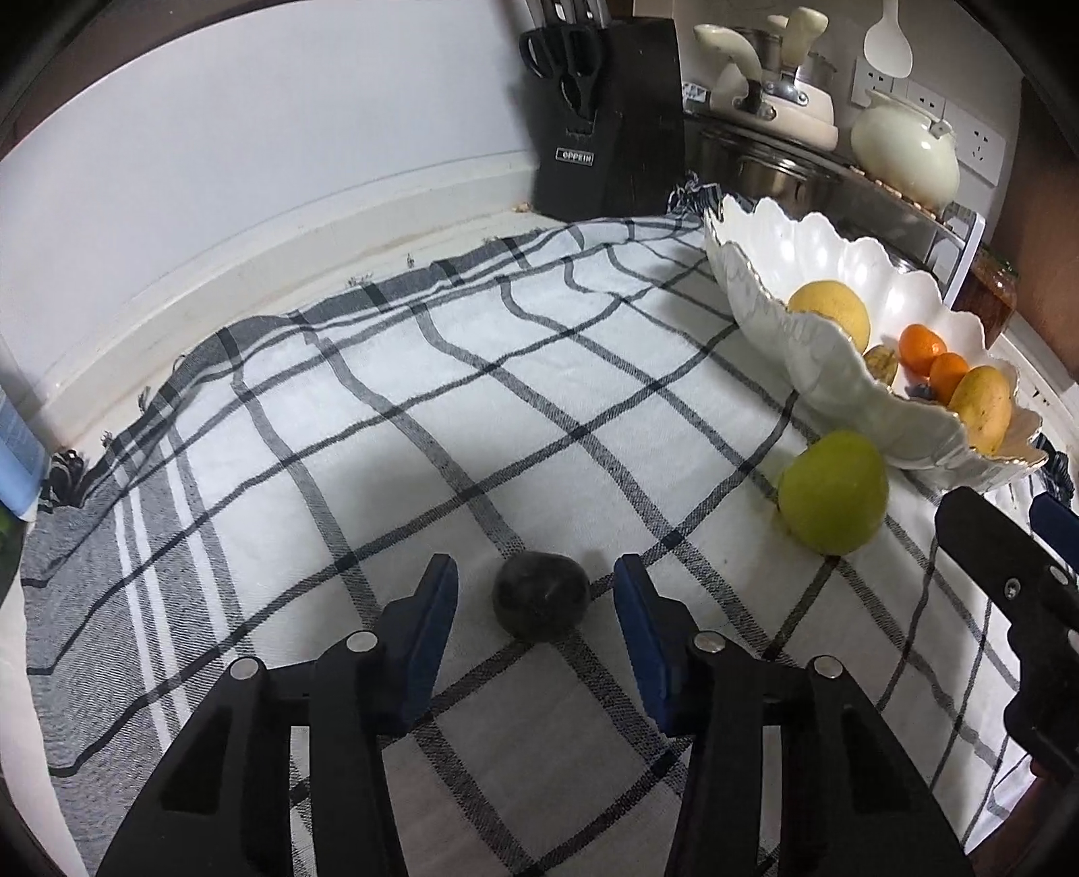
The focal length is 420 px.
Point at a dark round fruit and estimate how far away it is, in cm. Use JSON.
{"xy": [541, 591], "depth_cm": 10.9}
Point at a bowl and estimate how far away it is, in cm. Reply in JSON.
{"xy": [762, 253], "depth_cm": 25.4}
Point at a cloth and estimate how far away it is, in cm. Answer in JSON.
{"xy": [567, 391], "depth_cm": 19.5}
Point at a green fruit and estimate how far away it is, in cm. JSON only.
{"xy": [833, 491], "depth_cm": 11.7}
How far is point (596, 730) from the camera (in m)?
0.105
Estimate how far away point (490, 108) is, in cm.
28.9
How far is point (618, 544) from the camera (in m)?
0.146
